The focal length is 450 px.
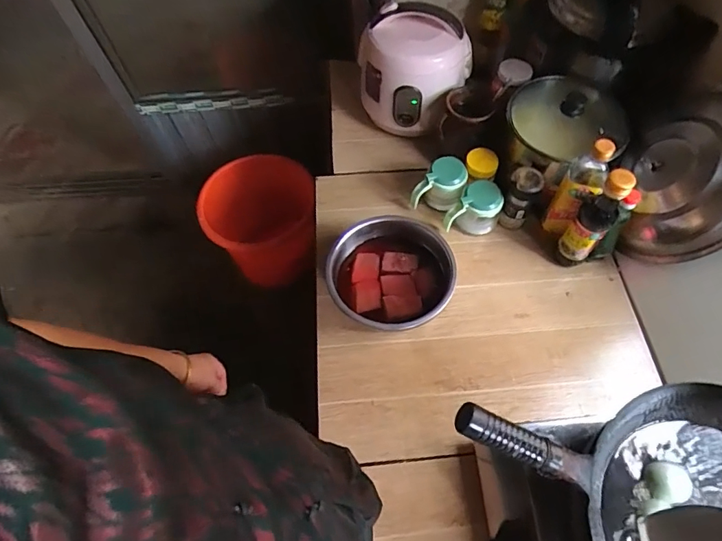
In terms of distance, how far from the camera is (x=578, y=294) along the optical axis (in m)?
0.822

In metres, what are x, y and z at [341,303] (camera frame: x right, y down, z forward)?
(-0.031, 0.054, 0.752)

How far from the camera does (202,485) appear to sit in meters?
0.246

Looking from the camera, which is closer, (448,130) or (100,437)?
(100,437)

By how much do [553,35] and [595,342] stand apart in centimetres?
59.2

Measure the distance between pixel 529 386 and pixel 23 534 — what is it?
71.9 centimetres

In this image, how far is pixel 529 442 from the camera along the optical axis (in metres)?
0.448

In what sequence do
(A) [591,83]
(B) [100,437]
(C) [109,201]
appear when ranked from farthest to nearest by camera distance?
(C) [109,201] > (A) [591,83] > (B) [100,437]

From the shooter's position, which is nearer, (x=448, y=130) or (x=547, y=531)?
(x=547, y=531)

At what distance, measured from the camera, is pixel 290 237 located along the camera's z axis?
49.85 inches

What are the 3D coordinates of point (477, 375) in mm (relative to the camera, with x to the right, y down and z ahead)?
(204, 182, 763)

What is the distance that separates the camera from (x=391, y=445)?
28.09 inches

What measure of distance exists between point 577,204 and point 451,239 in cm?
24.0

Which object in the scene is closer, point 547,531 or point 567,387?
point 547,531

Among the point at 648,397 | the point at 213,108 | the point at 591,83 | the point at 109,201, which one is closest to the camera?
the point at 648,397

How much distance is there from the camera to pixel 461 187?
2.828 feet

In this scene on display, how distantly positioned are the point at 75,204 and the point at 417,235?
1.515m

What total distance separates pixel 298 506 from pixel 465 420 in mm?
179

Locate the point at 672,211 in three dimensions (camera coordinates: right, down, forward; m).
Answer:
(0.527, -0.100, 0.724)

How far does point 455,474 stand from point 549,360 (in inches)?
10.17

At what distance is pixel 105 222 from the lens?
1.760 meters

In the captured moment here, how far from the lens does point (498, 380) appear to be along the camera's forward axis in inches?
29.81

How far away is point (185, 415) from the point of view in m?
0.261
